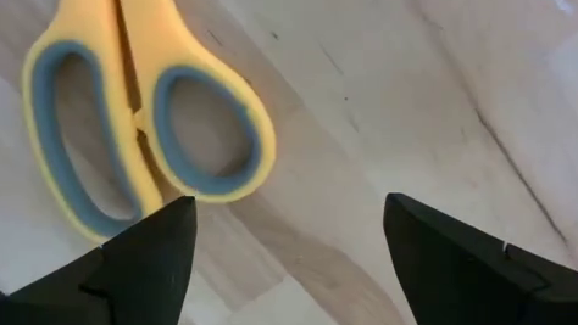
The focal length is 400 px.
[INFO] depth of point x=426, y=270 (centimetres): 9
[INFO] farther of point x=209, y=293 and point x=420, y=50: point x=209, y=293
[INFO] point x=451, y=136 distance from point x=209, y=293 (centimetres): 11
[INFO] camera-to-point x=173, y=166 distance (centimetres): 13
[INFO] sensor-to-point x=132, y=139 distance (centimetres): 13
